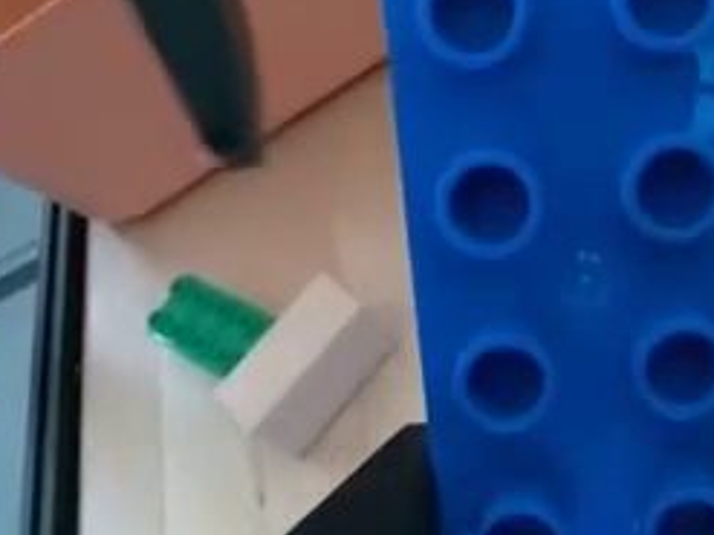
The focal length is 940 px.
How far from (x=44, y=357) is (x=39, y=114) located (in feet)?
0.396

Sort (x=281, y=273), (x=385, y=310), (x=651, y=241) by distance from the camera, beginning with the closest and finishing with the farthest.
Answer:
1. (x=651, y=241)
2. (x=385, y=310)
3. (x=281, y=273)

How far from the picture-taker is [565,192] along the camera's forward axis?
81 mm

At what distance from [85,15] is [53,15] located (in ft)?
0.036

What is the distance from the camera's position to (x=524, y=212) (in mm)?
82

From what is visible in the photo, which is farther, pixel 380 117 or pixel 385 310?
pixel 380 117

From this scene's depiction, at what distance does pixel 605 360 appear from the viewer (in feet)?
0.268

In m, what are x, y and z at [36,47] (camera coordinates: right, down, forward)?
(-0.120, -0.084, 0.387)

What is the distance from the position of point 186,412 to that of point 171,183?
119 millimetres

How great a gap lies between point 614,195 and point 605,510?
0.029m

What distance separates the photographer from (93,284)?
47.9 cm

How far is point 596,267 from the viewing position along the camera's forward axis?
3.20 inches

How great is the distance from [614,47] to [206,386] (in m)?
0.341

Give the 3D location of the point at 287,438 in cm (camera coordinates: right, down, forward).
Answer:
(-2.4, 6.3, 34.9)

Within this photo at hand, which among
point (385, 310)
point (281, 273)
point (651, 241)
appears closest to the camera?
point (651, 241)

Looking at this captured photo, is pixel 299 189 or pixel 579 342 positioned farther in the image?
pixel 299 189

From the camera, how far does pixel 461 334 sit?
0.085 m

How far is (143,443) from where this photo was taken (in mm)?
405

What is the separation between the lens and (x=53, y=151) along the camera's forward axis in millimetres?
432

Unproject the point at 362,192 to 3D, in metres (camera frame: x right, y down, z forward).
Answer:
(0.004, -0.032, 0.411)

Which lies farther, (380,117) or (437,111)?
(380,117)

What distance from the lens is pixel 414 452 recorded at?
0.315 feet
